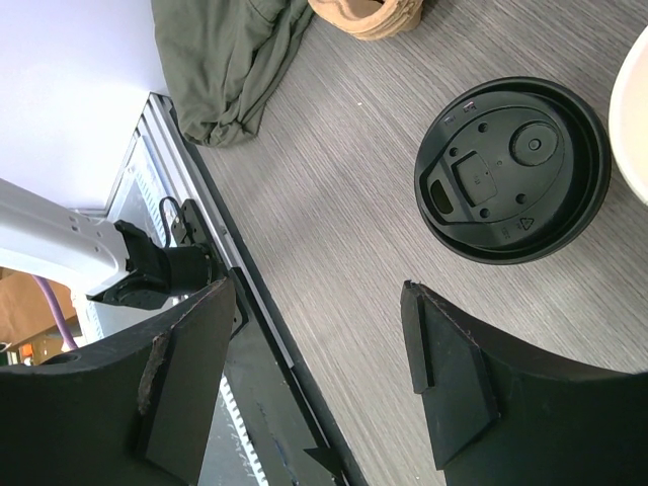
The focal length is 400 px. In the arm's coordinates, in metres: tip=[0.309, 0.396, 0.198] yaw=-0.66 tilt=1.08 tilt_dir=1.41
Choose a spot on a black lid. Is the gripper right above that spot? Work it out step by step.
Black lid: at (513, 161)
Going straight down, the gripper lands at: (488, 270)
Offset right in the image ≈ 0.048 m
Offset up in the image ≈ 0.055 m
Image right, in the arm's axes = (cos(yaw), sin(yaw)) = (cos(-0.66), sin(-0.66)) = (0.790, -0.613)
Image up, in the arm's axes = (-sin(yaw), cos(yaw)) = (0.613, 0.790)
Move = offset right × image right + offset up × image up = 0.048 × (0.790, -0.613) + 0.055 × (0.613, 0.790) = (0.072, 0.014) m
New position = tip + move = (0.309, 0.396) + (0.072, 0.014) = (0.381, 0.410) m
Distance to move = √(0.072² + 0.014²) = 0.073 m
Lined up (within 0.02 m)? 0.073 ≥ 0.02, so no
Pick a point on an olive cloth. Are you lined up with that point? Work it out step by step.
Olive cloth: at (228, 51)
Going straight down, the gripper lands at: (488, 270)
Offset right in the image ≈ -0.282 m
Offset up in the image ≈ 0.239 m
Image right, in the arm's axes = (cos(yaw), sin(yaw)) = (cos(-0.66), sin(-0.66)) = (0.790, -0.613)
Image up, in the arm's axes = (-sin(yaw), cos(yaw)) = (0.613, 0.790)
Move = offset right × image right + offset up × image up = -0.282 × (0.790, -0.613) + 0.239 × (0.613, 0.790) = (-0.076, 0.362) m
New position = tip + move = (0.309, 0.396) + (-0.076, 0.362) = (0.233, 0.758) m
Distance to move = √((-0.076)² + 0.362²) = 0.370 m
Lined up (within 0.02 m)? 0.370 ≥ 0.02, so no
